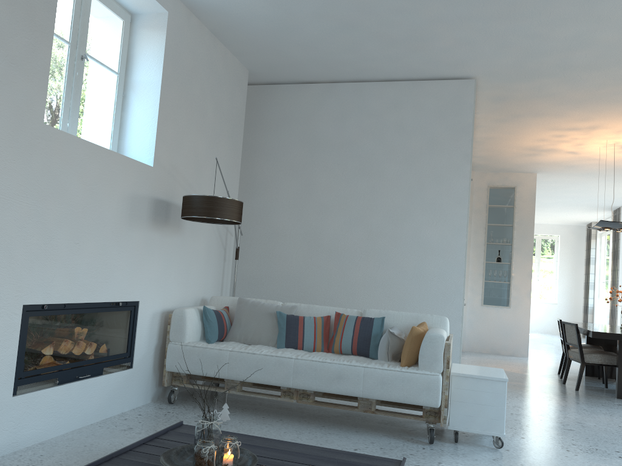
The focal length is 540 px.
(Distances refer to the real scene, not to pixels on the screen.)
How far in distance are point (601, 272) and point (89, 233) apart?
14.5 m

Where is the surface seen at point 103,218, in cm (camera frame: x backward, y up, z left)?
(-358, 14, 138)

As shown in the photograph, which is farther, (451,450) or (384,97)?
(384,97)

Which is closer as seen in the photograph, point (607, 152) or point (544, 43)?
point (544, 43)

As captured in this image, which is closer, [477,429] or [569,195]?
[477,429]

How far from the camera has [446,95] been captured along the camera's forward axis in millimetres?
5502

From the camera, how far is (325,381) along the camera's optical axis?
3.86m

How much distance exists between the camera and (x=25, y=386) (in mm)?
3127

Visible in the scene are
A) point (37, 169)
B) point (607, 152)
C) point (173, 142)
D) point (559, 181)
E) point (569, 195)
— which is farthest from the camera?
point (569, 195)

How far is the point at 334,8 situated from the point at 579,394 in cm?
494

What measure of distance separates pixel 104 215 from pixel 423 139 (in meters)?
3.30

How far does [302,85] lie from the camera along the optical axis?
5.94 m

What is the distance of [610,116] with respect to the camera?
20.7ft

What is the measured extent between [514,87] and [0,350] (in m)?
5.17

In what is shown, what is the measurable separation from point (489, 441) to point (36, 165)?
3.50 metres

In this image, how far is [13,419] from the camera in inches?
116

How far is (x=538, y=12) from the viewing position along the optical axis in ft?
13.5

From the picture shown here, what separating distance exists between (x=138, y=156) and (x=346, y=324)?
2.11m

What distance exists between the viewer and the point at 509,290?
31.0 feet

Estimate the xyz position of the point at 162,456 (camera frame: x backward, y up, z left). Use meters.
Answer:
(-2.37, -0.95, 0.65)

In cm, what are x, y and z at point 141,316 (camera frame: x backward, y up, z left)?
(-407, -58, 128)

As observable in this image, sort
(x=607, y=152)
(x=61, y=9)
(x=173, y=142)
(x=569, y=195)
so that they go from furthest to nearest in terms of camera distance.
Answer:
(x=569, y=195)
(x=607, y=152)
(x=173, y=142)
(x=61, y=9)

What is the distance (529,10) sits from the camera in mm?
4100
